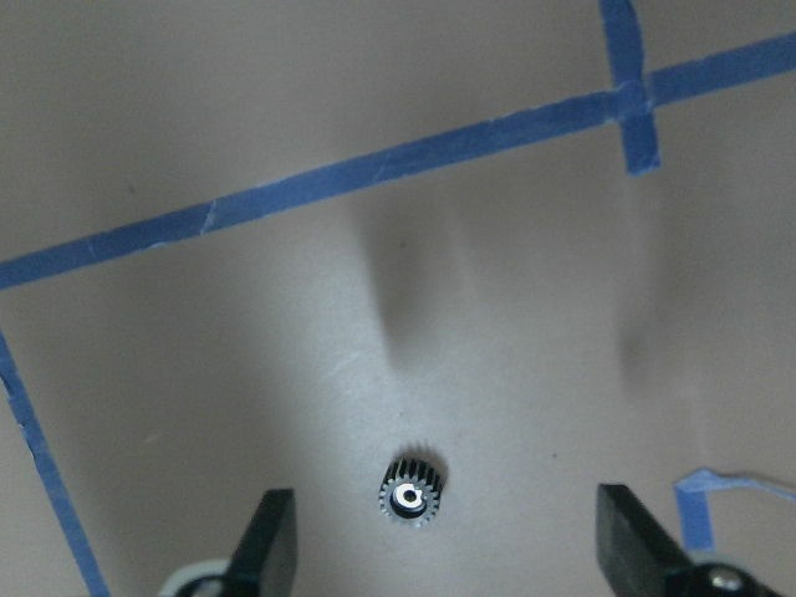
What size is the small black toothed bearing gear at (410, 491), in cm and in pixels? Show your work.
Actual size ≈ 2.3 cm
Edges: (403, 522), (419, 461)
Apparent size = √((419 - 403)² + (522 - 461)²) = 63 px
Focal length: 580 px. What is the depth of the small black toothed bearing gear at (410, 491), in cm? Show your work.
Depth = focal length · actual size / apparent size = 580 · 2.3 / 63 = 21.2 cm
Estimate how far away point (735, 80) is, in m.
0.164
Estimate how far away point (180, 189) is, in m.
0.196
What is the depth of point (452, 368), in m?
0.198
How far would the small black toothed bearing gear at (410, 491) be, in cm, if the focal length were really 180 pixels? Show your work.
Depth = focal length · actual size / apparent size = 180 · 2.3 / 63 = 6.6 cm
